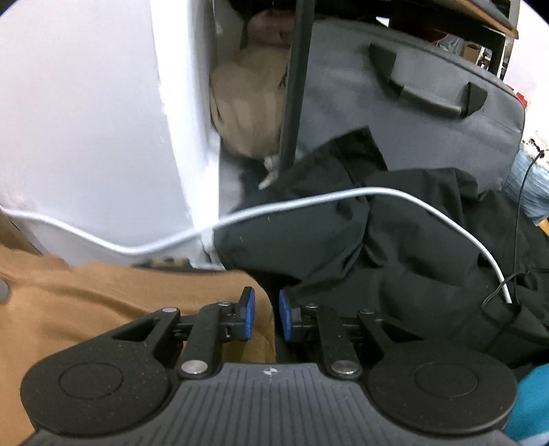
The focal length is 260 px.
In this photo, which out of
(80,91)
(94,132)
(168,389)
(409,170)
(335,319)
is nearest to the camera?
(168,389)

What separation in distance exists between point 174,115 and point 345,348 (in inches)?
7.03

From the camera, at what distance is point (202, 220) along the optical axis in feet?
0.817

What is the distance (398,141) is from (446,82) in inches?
4.84

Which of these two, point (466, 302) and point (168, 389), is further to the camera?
point (466, 302)

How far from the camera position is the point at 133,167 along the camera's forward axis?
170 mm

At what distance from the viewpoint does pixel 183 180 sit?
193 millimetres

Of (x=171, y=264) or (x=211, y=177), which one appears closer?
(x=171, y=264)

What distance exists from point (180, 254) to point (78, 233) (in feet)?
0.368

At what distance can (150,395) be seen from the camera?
0.043 metres

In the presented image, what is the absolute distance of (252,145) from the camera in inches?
16.95

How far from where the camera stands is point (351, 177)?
34.1cm

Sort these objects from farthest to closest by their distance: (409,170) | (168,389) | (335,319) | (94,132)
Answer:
(409,170) > (94,132) > (335,319) > (168,389)

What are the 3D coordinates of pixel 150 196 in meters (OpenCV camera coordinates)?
(-0.103, -0.031, 0.193)

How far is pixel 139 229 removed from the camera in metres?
0.217

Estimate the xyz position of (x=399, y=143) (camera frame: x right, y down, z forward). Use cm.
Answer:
(17.7, -12.7, 31.7)

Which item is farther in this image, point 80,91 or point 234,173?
point 234,173

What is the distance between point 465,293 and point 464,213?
182 mm

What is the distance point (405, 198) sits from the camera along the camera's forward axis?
28.1 cm

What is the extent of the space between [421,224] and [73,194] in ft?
1.139

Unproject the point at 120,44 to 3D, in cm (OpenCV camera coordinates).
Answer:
(-9.2, -11.4, 10.0)

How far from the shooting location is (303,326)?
88 mm

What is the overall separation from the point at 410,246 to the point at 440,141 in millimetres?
187
